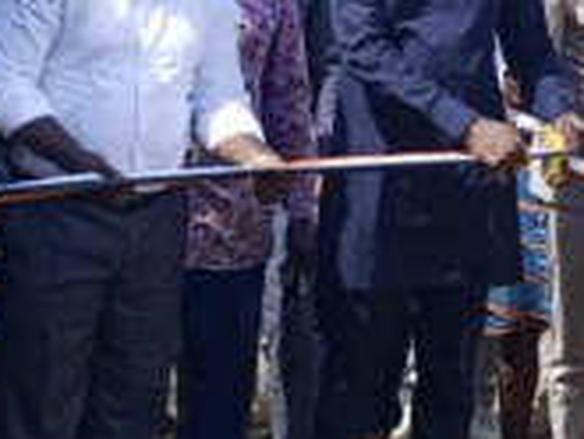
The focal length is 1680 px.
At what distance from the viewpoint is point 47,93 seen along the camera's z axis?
160 inches

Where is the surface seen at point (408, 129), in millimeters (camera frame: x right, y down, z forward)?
(303, -236, 4363)

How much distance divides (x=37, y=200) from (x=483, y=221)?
1.16 m

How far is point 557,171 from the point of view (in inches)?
176

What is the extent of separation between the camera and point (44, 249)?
3.98 metres

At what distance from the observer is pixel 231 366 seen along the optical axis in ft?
16.2

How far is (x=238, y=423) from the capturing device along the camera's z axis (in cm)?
496

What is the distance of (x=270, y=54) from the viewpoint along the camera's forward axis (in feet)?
16.1

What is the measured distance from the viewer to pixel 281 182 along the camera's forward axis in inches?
170

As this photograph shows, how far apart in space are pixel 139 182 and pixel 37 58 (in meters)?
0.39

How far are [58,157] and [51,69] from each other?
30 centimetres

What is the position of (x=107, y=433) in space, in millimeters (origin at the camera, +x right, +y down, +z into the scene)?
(-456, 528, 4208)

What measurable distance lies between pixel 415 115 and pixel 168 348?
869 mm

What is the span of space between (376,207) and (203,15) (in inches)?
25.7

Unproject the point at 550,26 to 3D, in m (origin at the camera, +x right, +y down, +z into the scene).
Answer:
(0.78, -0.58, 5.05)

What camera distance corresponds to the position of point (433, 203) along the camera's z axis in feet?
14.0

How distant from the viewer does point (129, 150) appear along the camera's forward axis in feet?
13.4

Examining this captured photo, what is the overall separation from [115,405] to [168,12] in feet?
3.20
